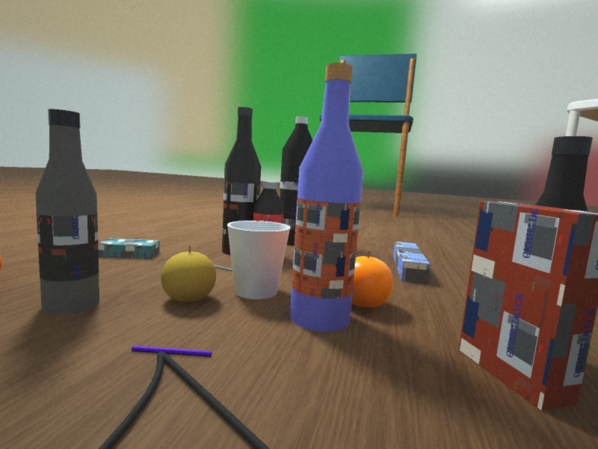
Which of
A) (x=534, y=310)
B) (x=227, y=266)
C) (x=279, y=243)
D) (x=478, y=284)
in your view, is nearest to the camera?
(x=534, y=310)

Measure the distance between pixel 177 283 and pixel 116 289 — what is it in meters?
0.124

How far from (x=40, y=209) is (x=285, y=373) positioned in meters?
0.321

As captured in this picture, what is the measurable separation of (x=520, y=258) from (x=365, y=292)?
7.48 inches

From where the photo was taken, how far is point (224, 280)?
55.5 cm

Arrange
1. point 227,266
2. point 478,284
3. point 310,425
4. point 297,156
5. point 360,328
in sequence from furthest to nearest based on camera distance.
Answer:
point 297,156 → point 227,266 → point 360,328 → point 478,284 → point 310,425

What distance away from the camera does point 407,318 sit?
0.452 meters

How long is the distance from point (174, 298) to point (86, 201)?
154 mm

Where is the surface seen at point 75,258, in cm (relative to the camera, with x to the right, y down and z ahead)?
(-25.7, 3.9, 39.5)

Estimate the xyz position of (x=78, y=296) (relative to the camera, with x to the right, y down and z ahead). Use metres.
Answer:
(-0.259, 0.085, 0.404)

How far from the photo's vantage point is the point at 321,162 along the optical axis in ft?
1.231

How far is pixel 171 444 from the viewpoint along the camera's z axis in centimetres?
22.4

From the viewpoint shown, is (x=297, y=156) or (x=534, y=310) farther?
(x=297, y=156)

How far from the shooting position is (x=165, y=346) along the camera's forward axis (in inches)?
13.51

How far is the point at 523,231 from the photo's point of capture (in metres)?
0.302

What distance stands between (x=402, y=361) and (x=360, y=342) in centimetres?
5.0

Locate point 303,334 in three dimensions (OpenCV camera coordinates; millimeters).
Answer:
(5, 124, 387)

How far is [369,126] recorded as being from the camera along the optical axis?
1773mm

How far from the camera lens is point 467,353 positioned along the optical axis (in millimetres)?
362

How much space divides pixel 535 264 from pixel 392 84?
6.037ft

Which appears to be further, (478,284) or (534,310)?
(478,284)

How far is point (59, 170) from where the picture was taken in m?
0.382

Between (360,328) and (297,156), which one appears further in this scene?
(297,156)
